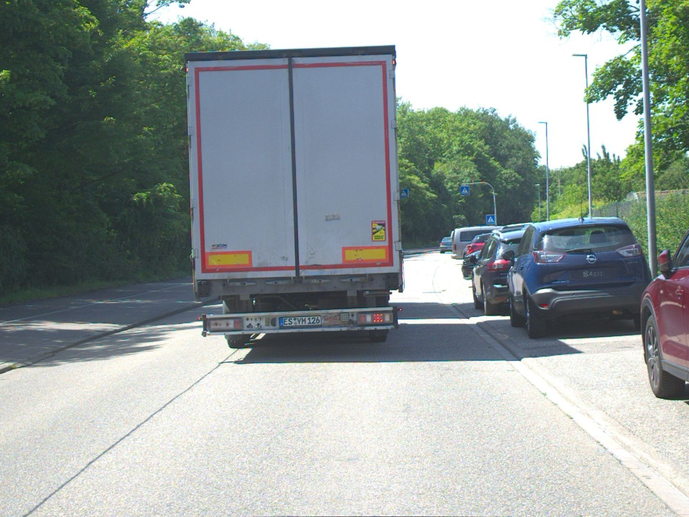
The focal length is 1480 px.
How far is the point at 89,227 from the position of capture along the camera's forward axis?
46.9 m

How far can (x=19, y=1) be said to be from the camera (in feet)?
106

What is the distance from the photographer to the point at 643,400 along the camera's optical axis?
12.6 m

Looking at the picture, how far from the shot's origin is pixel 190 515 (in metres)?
8.01

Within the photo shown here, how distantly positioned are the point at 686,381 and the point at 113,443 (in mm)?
4781

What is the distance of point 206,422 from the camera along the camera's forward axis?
1211 centimetres

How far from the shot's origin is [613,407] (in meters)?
12.3

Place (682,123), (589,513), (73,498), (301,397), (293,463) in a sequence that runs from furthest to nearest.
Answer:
(682,123) > (301,397) > (293,463) > (73,498) > (589,513)

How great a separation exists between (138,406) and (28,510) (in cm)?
513

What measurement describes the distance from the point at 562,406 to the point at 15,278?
93.6 ft

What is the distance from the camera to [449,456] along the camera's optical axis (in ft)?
32.8

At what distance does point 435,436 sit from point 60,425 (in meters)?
3.46

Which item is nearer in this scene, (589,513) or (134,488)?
(589,513)

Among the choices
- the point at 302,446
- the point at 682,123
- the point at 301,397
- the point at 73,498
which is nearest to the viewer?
the point at 73,498

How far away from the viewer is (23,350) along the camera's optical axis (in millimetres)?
22011

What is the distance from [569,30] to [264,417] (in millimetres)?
26590

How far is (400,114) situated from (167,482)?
902 centimetres

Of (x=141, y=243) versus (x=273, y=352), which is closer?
(x=273, y=352)

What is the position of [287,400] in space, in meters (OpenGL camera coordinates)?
(-0.53, -1.28, -13.48)

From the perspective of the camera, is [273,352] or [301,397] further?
[273,352]

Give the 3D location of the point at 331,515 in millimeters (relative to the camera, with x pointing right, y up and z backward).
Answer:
(-69, -1371, -7938)

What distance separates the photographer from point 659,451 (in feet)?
32.9

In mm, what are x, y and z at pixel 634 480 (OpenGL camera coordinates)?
(1755, -1333, -8894)
